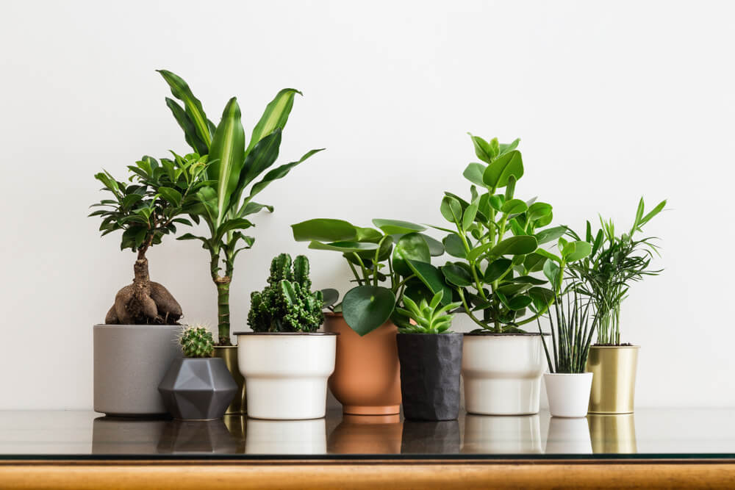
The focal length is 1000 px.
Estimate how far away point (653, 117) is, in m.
1.652
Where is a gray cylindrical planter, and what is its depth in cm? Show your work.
Location: (132, 367)
Endpoints: (113, 416), (149, 325)
Size in pixels = sqrt((149 - 113)^2 + (416 - 325)^2) = 98 px
Actual size ≈ 14.0 cm
Depth = focal length * actual size / size in pixels = 1000 * 14.0 / 98 = 142.9 cm
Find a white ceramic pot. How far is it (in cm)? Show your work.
Location: (286, 373)
Endpoints: (239, 370), (328, 376)
Size in pixels = sqrt((328 - 239)^2 + (376 - 370)^2) = 89 px
Actual size ≈ 12.4 cm
Depth = focal length * actual size / size in pixels = 1000 * 12.4 / 89 = 139.3 cm
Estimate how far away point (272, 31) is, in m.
1.646
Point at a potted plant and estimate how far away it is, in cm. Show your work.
Location: (231, 190)
Endpoints: (228, 411), (231, 99)
Size in pixels = sqrt((231 - 228)^2 + (411 - 99)^2) = 312 px
Actual size ≈ 46.4 cm
Depth = focal length * actual size / size in pixels = 1000 * 46.4 / 312 = 148.7 cm
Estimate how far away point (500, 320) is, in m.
1.497
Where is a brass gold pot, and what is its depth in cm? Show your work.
Location: (612, 378)
Endpoints: (610, 413), (615, 345)
Size in pixels = sqrt((615 - 610)^2 + (413 - 345)^2) = 68 px
Actual size ≈ 10.2 cm
Depth = focal length * actual size / size in pixels = 1000 * 10.2 / 68 = 150.0 cm
